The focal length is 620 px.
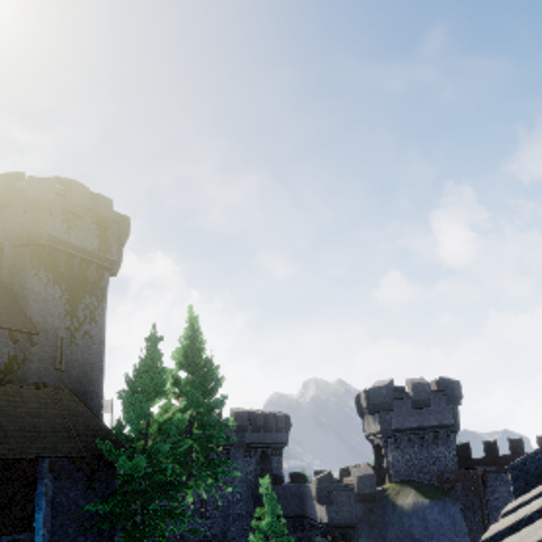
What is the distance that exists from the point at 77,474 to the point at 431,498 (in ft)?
75.3

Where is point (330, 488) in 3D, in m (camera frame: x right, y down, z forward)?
(4.51, 15.38, 44.65)

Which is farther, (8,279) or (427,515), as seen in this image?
(427,515)

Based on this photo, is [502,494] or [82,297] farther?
[502,494]

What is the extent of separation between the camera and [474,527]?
4401 cm

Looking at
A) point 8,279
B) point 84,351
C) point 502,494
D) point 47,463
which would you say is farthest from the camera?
point 502,494

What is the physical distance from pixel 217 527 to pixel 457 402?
82.6 ft

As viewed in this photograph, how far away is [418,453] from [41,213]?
29460 mm

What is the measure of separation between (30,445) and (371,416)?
26.8 metres

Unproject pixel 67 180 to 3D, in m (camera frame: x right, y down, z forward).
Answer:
(-11.08, -5.11, 36.33)

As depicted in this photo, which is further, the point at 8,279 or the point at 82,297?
the point at 82,297

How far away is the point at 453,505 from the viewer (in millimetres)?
40475

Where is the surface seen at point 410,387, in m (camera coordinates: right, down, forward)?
(10.43, 8.46, 45.00)

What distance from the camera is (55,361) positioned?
34192mm

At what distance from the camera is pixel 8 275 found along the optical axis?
33927 mm

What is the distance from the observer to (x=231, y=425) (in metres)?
35.3

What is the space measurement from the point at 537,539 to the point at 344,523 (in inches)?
1645

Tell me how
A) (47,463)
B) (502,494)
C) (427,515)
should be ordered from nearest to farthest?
(47,463) < (427,515) < (502,494)

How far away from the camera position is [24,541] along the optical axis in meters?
26.5

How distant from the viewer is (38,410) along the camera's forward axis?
29.7m

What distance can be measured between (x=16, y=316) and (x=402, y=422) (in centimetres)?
2641

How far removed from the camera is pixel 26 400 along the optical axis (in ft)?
96.9

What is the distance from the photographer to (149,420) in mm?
30320
